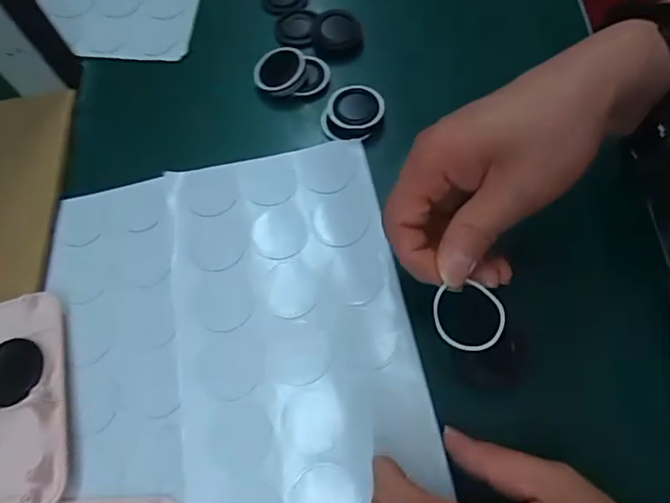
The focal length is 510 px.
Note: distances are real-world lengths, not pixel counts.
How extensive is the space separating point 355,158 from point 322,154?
24mm

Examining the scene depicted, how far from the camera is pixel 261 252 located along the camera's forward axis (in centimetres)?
33.3

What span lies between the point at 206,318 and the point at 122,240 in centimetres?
8.3

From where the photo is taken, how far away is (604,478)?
26.1 cm

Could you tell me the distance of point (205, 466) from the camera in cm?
28.0

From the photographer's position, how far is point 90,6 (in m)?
0.434

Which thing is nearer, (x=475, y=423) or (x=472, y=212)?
(x=472, y=212)

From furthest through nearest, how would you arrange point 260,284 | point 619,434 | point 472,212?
point 260,284 → point 619,434 → point 472,212

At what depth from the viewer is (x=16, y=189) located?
398 millimetres

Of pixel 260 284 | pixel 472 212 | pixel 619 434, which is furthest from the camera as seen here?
pixel 260 284

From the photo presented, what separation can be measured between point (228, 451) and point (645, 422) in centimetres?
22.4

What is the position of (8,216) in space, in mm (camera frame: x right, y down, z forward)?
(-257, -28, 399)

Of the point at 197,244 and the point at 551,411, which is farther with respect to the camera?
the point at 197,244

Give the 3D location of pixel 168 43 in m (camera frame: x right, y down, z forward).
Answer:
(-0.135, -0.169, 0.413)

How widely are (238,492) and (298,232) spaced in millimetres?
159

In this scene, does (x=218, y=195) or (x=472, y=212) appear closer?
(x=472, y=212)

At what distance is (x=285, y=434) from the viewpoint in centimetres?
28.6

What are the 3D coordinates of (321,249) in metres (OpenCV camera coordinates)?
(-0.009, -0.001, 0.333)

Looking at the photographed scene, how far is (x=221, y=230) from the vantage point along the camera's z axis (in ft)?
1.117

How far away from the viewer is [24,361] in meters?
0.288

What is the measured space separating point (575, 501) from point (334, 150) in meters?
0.254

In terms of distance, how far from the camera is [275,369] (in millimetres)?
303

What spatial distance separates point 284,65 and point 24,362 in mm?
263
